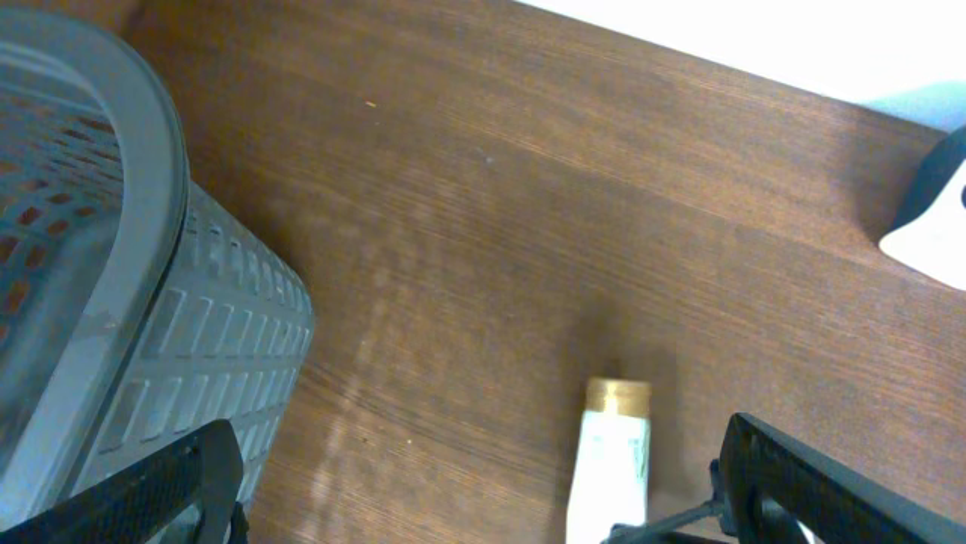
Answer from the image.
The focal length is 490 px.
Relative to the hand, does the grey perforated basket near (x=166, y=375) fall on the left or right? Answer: Left
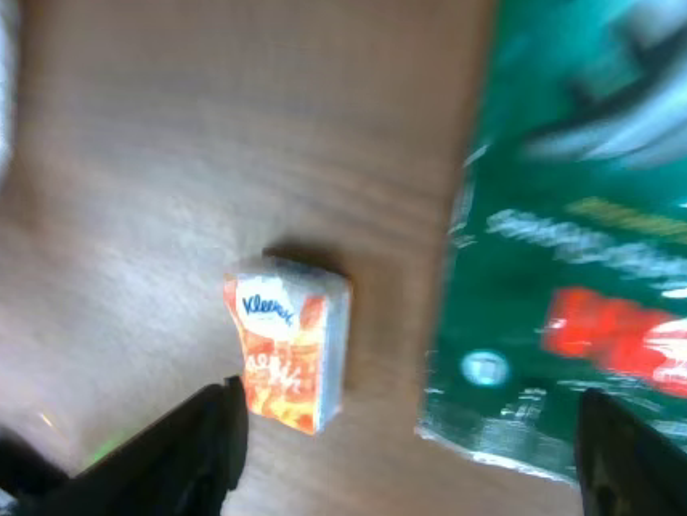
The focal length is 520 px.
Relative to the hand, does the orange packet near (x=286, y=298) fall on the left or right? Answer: Left
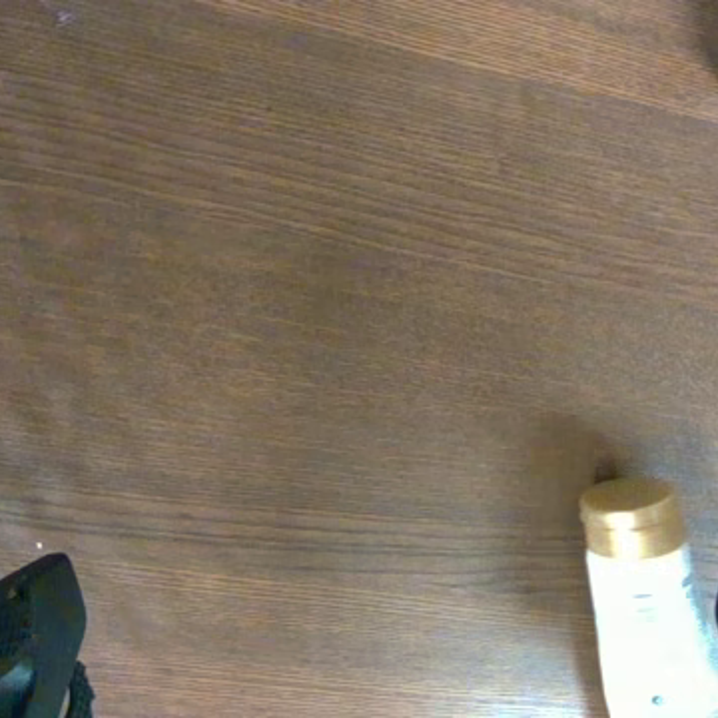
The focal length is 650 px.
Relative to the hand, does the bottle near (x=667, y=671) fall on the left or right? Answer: Right
